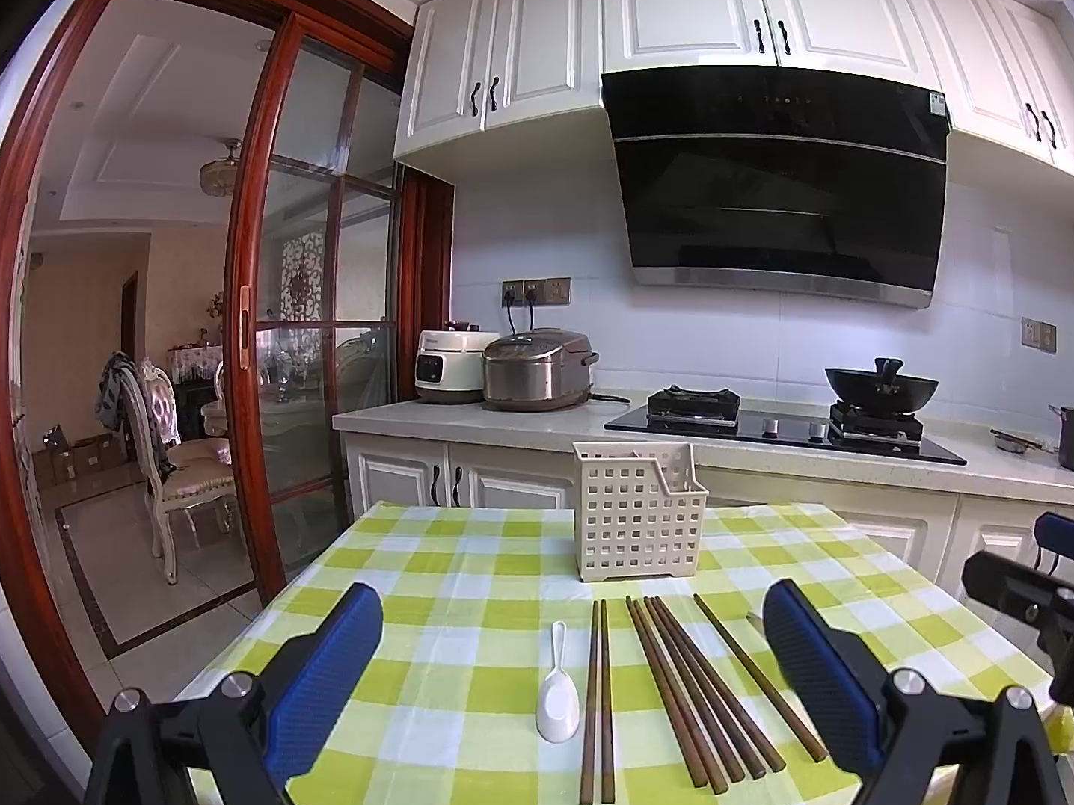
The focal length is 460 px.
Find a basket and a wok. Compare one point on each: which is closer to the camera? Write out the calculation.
Basket: pixel (639, 510), depth ≈ 50.1 cm
Wok: pixel (880, 392), depth ≈ 83.9 cm
Depths: 50.1 < 83.9
Closer to the camera: basket
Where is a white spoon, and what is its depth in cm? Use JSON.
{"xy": [556, 696], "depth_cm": 30.8}
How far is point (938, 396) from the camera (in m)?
1.092
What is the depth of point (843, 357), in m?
1.192
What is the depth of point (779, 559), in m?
0.567
